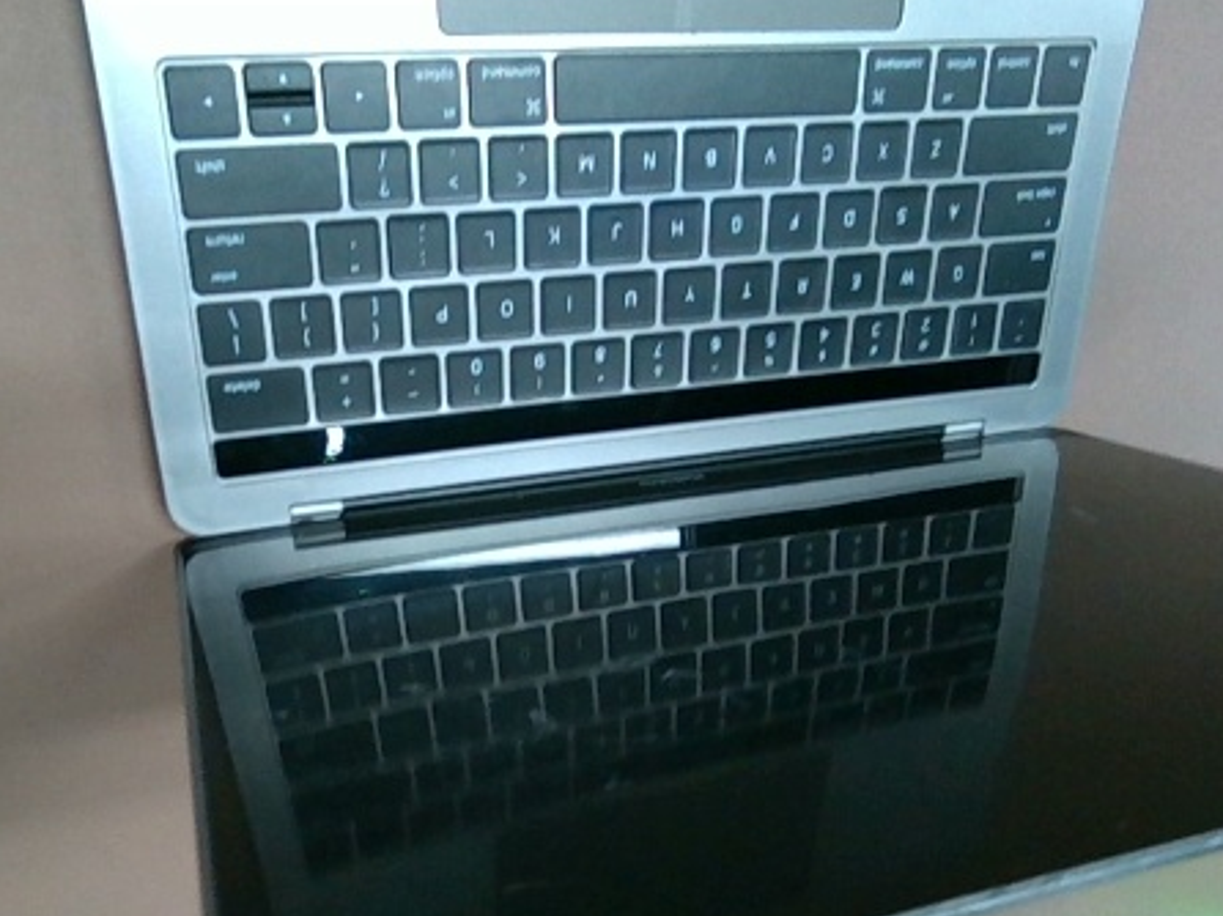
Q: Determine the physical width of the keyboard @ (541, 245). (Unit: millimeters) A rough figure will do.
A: 102
